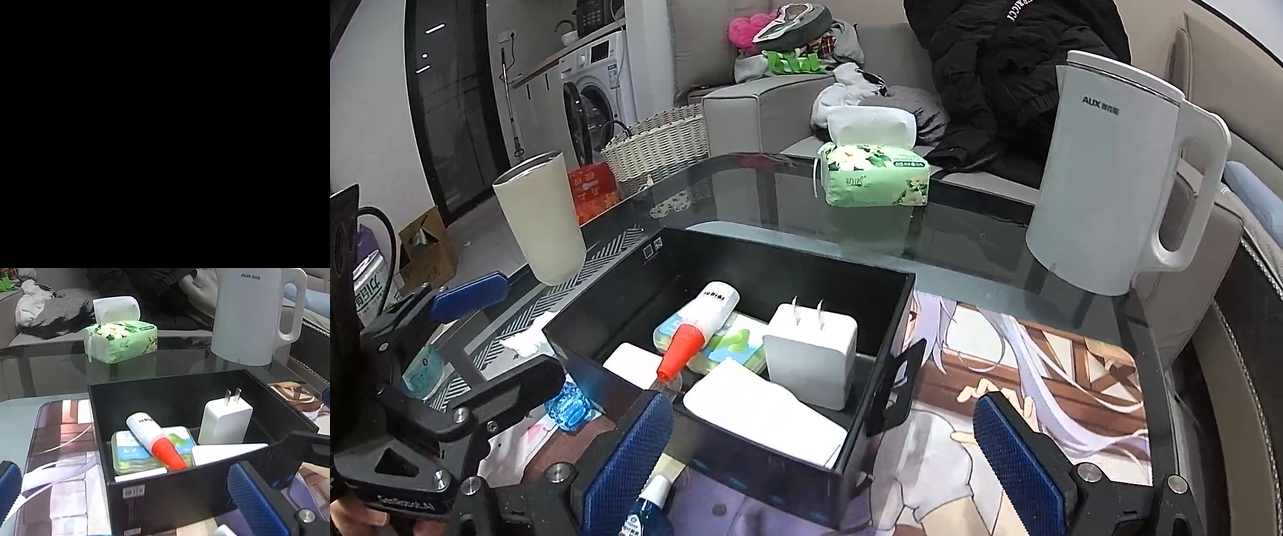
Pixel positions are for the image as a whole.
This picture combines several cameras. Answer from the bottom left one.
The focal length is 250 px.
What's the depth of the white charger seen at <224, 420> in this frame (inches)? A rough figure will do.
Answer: 9
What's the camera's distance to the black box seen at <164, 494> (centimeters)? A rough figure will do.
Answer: 15
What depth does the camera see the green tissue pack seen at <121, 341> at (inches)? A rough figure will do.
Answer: 16
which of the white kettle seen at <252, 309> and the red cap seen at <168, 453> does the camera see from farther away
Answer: white kettle
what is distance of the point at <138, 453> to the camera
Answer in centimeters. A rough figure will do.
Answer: 22
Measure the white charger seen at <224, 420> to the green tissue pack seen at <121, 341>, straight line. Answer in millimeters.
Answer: 262
